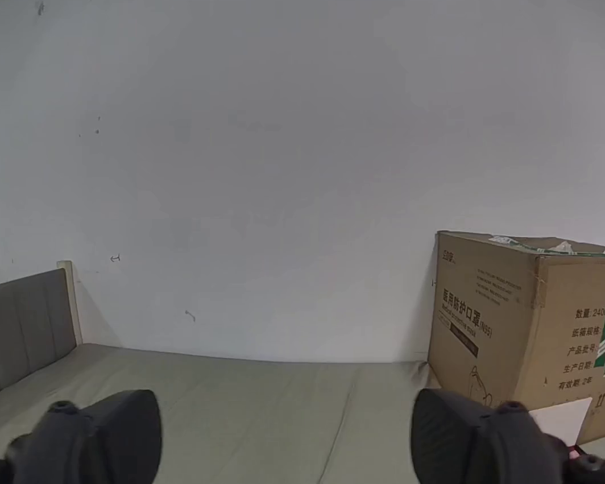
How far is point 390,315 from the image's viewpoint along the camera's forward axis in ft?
3.78

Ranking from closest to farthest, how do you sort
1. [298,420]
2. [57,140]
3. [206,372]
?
[298,420]
[206,372]
[57,140]

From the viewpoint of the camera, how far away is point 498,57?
102.0 cm

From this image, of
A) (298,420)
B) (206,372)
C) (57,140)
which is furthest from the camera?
(57,140)

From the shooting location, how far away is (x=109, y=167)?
1146 millimetres

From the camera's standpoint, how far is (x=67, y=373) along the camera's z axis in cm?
91.2

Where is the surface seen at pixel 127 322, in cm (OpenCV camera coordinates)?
(-73.7, 33.6, 120.3)

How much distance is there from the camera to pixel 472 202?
42.89 inches

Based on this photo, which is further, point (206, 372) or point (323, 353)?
point (323, 353)

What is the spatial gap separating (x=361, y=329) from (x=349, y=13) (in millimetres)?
1218

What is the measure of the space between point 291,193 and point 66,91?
1.17 m

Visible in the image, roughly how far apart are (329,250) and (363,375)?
0.46m

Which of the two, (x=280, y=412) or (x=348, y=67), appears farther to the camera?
(x=348, y=67)

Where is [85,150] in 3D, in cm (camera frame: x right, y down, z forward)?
(-92.4, -40.5, 114.3)

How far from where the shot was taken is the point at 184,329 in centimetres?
119.2

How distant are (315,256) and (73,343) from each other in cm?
112.5

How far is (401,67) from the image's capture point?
106.2 centimetres

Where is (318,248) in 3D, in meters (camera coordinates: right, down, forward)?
(0.056, 0.024, 1.143)

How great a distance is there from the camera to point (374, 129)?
3.589ft

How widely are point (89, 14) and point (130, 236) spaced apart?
1150 millimetres

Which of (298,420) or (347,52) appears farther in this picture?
(347,52)

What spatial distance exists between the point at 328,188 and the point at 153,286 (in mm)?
773

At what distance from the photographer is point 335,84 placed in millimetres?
1085
